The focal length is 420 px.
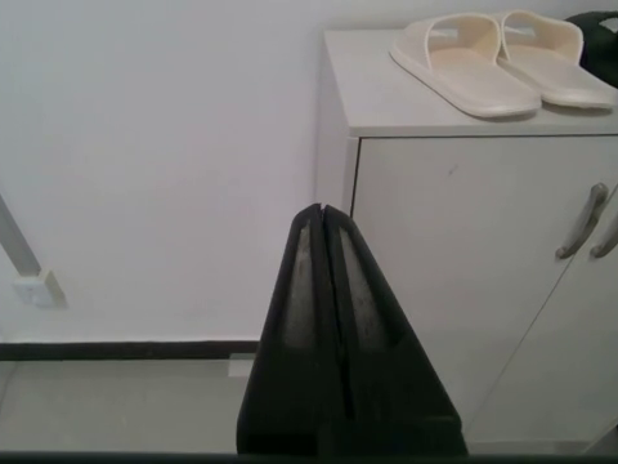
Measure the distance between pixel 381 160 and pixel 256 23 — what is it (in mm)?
345

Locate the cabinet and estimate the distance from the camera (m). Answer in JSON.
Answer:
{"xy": [483, 258], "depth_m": 0.494}

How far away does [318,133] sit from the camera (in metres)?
0.70

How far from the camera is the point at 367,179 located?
0.41 metres

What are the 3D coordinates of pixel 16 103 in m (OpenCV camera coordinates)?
(-0.469, -0.205, 0.638)

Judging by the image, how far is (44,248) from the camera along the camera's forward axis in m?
0.82

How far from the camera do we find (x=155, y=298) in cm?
93.7

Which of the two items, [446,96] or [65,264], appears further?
[65,264]

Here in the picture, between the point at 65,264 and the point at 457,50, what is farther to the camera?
the point at 65,264

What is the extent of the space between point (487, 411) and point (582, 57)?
1.931 feet

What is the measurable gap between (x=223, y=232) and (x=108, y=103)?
1.017 feet

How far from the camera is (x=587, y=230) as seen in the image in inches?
18.40

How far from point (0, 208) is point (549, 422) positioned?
3.623 feet

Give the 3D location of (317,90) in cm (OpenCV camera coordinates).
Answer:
(1.0, -22.1, 66.2)

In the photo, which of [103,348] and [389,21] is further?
[103,348]

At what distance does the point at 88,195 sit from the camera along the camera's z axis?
752mm

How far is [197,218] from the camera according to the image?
0.81 m

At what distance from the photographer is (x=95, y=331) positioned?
39.39 inches
